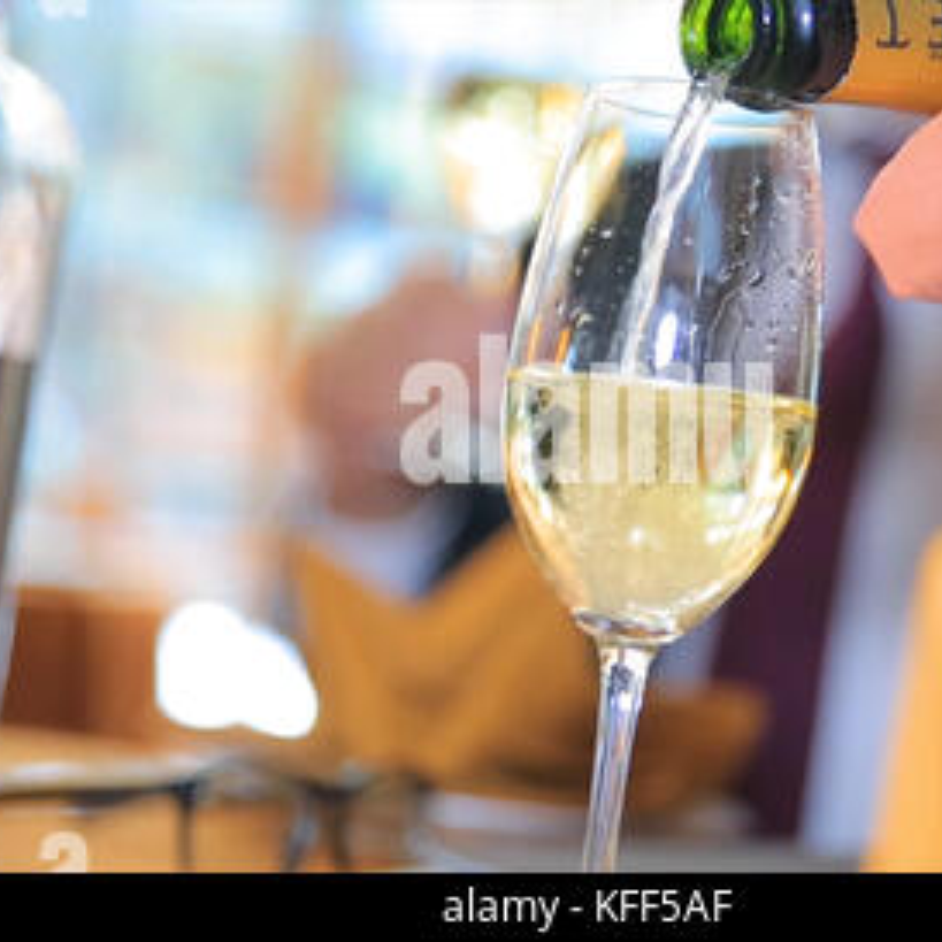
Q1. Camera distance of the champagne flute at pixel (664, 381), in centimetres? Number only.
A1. 49

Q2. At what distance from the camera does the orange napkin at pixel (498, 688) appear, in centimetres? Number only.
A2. 117

